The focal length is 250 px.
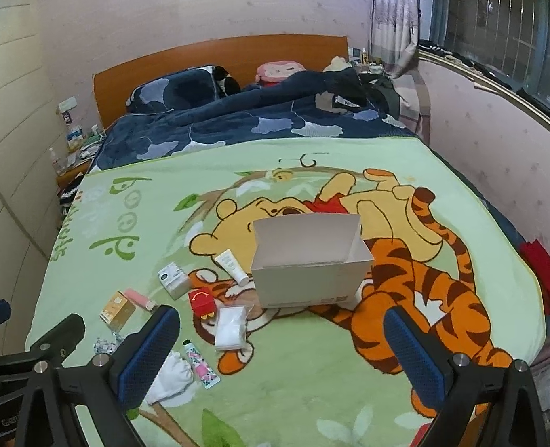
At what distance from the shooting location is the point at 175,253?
0.626 m

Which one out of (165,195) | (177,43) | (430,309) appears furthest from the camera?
(177,43)

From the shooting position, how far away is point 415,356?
7.7 cm

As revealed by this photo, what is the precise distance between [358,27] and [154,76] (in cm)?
159.6

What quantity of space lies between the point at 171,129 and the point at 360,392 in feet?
4.512

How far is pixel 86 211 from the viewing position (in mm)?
750

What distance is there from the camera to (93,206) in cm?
77.1

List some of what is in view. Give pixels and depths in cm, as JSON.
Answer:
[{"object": "white tube", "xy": [231, 262], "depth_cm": 57.6}, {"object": "yellow carton", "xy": [117, 308], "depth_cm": 45.6}, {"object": "green cartoon blanket", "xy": [309, 405], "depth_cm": 36.1}, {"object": "floral tube", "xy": [201, 365], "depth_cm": 41.8}, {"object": "small white carton", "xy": [173, 278], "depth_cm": 53.6}, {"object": "open white cardboard box", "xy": [309, 277], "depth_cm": 40.5}]

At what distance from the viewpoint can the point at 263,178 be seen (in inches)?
31.97

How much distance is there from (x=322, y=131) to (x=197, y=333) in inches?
38.93

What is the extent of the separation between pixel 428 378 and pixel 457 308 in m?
0.598

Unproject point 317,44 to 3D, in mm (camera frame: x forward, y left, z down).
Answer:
(1484, -309, -1339)

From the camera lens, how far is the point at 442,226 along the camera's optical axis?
655 millimetres

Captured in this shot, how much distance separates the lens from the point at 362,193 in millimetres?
769

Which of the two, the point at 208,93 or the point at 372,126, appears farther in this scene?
the point at 208,93

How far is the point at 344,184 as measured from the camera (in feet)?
2.613

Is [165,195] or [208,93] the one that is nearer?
[165,195]

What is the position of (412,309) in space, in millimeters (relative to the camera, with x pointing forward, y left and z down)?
(486, -318, 197)
